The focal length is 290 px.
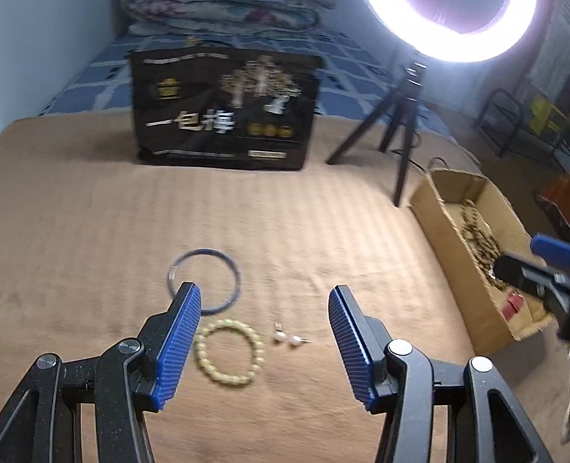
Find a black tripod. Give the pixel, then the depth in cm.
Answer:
[404, 142], 37.1 cm

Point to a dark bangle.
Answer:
[206,280]

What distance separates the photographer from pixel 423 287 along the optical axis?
32.2 centimetres

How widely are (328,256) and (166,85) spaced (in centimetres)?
27.8

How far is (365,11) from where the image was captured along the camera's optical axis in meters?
1.243

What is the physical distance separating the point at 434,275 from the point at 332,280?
0.143 metres

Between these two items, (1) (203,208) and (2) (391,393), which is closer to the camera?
(2) (391,393)

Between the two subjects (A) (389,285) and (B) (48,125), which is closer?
(A) (389,285)

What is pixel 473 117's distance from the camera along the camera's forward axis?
1.822 meters

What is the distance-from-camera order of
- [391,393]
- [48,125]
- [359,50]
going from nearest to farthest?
1. [391,393]
2. [48,125]
3. [359,50]

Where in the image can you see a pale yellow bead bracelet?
[229, 354]

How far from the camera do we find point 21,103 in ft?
1.140

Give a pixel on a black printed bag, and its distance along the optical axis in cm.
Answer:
[226,116], 34.3 cm

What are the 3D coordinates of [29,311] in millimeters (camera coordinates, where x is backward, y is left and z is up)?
(-197, 248, -85)

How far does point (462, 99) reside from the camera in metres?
1.741

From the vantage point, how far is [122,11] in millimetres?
696

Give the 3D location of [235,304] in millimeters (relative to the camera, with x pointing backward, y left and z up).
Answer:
(-266, 46, -69)

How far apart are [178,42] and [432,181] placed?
830 mm

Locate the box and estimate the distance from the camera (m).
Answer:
[458, 249], 0.305 m

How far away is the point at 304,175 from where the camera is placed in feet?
1.325

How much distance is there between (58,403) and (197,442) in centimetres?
18.1

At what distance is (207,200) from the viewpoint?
0.339 meters

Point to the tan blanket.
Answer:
(72, 249)
